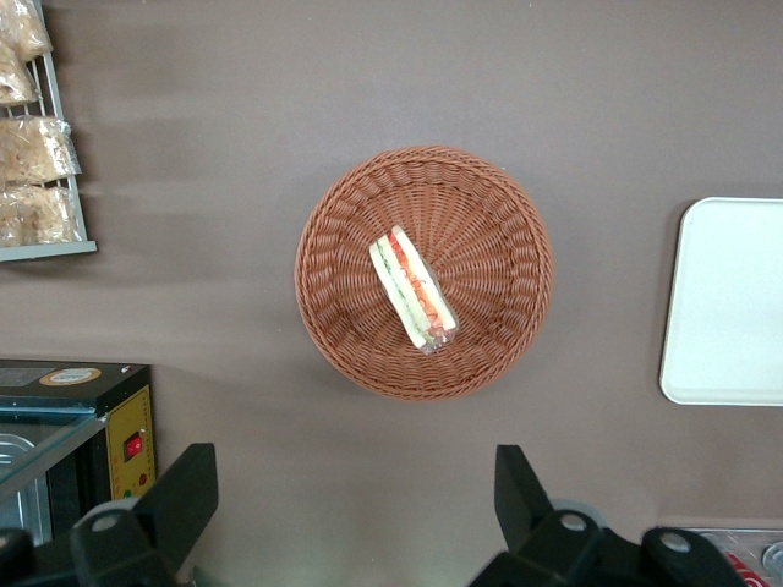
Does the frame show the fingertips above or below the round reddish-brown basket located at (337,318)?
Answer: below
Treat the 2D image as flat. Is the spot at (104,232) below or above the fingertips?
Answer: above
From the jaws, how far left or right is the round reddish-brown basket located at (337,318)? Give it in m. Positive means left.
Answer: 0.056
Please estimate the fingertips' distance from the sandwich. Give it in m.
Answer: 0.345
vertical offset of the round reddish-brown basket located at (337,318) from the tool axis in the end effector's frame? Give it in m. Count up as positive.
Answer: -0.040
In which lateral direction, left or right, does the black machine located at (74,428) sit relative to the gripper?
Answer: left
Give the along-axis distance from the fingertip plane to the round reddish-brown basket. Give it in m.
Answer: 0.418
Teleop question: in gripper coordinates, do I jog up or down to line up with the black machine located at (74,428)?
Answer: down
